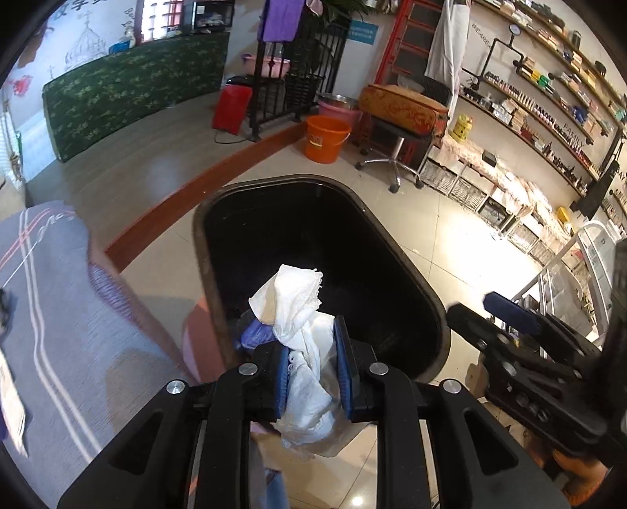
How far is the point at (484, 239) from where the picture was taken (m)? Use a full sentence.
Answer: Along the camera's viewing axis, the point at (484, 239) is 1.347m out.
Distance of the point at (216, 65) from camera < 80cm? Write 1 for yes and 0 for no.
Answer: 0
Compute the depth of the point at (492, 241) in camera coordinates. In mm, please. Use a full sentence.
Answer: From where the picture was taken, the point at (492, 241) is about 1360mm away.
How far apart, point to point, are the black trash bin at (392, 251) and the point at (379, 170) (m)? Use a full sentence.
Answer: Measured in 3D, the distance from the black trash bin at (392, 251) to the point at (379, 170) is 1.509m.
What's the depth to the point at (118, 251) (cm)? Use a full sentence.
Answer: In this image, the depth of the point at (118, 251) is roughly 72.7cm.
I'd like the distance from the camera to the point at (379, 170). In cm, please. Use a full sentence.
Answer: From the lens, the point at (379, 170) is about 157.2cm away.
